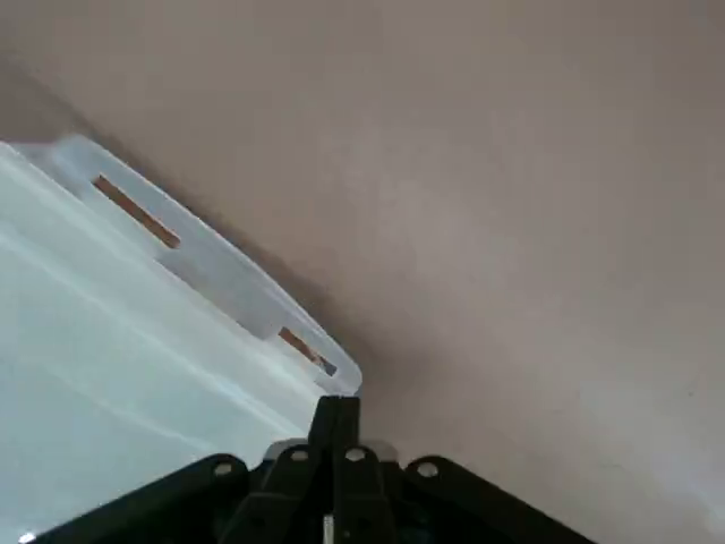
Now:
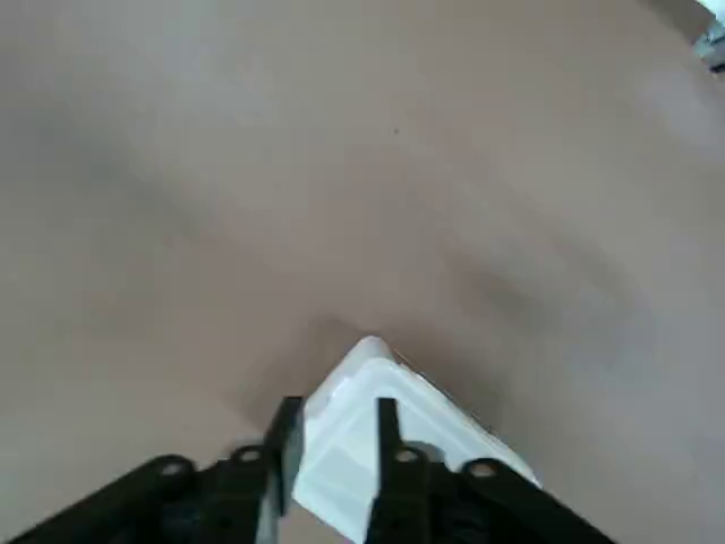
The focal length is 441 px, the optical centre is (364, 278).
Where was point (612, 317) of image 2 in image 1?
[504, 173]
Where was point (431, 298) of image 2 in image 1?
[202, 92]
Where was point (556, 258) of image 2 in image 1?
[433, 55]
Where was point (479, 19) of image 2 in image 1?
out of view
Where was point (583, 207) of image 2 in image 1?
out of view
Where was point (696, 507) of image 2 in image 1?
[560, 435]
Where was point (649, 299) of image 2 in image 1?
[559, 151]
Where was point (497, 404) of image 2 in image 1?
[318, 295]
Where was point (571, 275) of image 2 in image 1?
[453, 91]
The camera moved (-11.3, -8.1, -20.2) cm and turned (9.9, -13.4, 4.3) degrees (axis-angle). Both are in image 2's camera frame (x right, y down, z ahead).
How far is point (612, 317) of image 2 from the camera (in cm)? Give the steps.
Same point in image 1: (504, 173)
Lens distortion: small
With the camera's turn undone = (504, 173) rotated by (-9.9, 13.4, -4.3) degrees = (616, 229)
Shift in y = 229 - 317 = -88 px
Pixels from centre = 229 - 278 = -49 px
Depth = (focal length * move down - pixels from centre * move ahead) / shift = (441 * (-8.1) - (-49) * (-20.2)) / (-88) = (-3572.1 - 989.8) / (-88) = -4561.9 / (-88) = 51.8 cm
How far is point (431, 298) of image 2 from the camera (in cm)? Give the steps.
Same point in image 1: (202, 92)
Lens distortion: small
With the camera's turn undone = (202, 92) rotated by (-9.9, 13.4, -4.3) degrees = (308, 192)
Shift in x = 308 - 431 = -123 px
Pixels from centre = 308 - 364 = -56 px
Depth = (focal length * move right - pixels from centre * move ahead) / shift = (441 * (-11.3) - (-56) * (-20.2)) / (-123) = (-4983.3 - 1131.2) / (-123) = -6114.5 / (-123) = 49.7 cm
